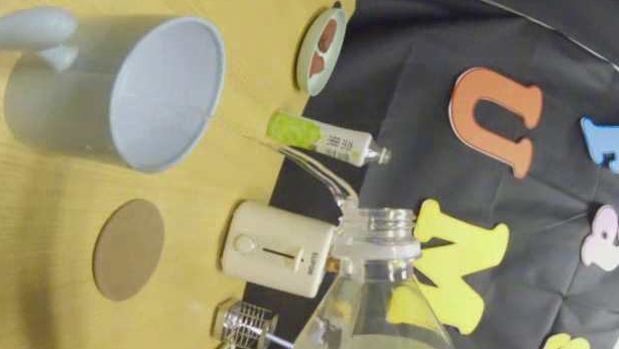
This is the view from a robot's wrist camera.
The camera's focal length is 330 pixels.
> How much further away from here is the tube seen at (324, 137) than the coaster seen at (128, 249)?
That's about 19.7 centimeters.
> Tell me how far into the scene the spot at pixel (301, 72) sits, measured from the camera.
Its depth is about 57.0 centimeters.
> Depth to the spot at pixel (562, 44), please.
That's 71.6 centimeters.
> Quick one: depth of the spot at pixel (424, 107)?
Roughly 74.8 centimeters from the viewpoint.
> What's the depth to the spot at pixel (537, 95)?
Around 73.5 centimeters.
> I'd like the distance from the camera to the spot at pixel (270, 258).
The spot at pixel (270, 258) sits about 46.4 centimeters away.
